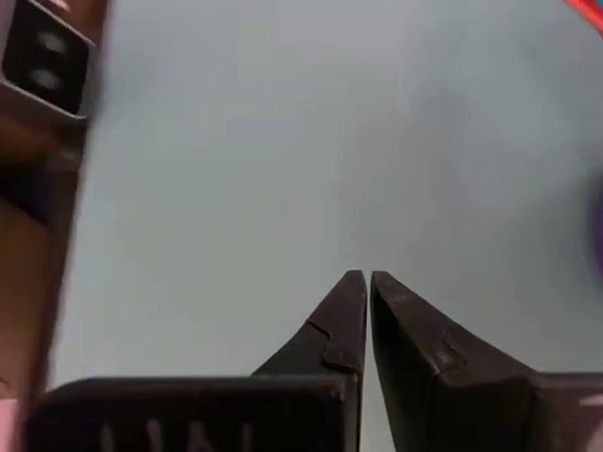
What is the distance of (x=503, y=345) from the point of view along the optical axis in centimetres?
14.2

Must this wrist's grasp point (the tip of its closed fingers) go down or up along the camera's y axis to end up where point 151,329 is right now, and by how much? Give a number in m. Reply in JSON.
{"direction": "down", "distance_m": 0.028}

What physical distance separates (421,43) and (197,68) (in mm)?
108

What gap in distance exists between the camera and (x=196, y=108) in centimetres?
20.1

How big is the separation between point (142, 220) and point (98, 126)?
0.193 feet

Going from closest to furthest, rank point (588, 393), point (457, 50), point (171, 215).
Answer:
point (588, 393), point (457, 50), point (171, 215)

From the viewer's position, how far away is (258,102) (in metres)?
0.192

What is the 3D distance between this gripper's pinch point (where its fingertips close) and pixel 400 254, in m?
0.055

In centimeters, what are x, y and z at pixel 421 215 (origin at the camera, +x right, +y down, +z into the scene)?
(4.8, -0.4, 16.0)

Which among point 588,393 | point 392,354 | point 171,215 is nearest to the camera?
point 588,393

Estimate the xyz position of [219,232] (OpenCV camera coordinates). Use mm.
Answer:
(-36, 3, 184)

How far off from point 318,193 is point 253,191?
0.030m

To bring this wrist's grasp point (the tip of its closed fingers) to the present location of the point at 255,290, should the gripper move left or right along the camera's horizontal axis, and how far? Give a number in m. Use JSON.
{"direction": "left", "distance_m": 0.039}

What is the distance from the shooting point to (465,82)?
0.165m

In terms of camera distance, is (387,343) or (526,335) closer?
(387,343)

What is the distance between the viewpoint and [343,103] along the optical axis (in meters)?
0.179

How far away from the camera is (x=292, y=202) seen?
17.7 cm

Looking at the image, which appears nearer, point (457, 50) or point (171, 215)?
point (457, 50)

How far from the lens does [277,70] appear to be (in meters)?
0.192

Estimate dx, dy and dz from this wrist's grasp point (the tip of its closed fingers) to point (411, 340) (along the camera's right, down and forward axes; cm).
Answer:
(-0.1, 0.1, -4.1)

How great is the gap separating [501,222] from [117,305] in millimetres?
169

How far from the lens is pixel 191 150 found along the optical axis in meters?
0.196

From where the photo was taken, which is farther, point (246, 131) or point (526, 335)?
point (246, 131)

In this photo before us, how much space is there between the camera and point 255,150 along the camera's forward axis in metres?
0.187

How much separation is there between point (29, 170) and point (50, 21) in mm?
75

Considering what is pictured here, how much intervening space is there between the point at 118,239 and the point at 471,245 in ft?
0.517

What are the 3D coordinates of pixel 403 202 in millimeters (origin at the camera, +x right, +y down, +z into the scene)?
(42, -9, 163)
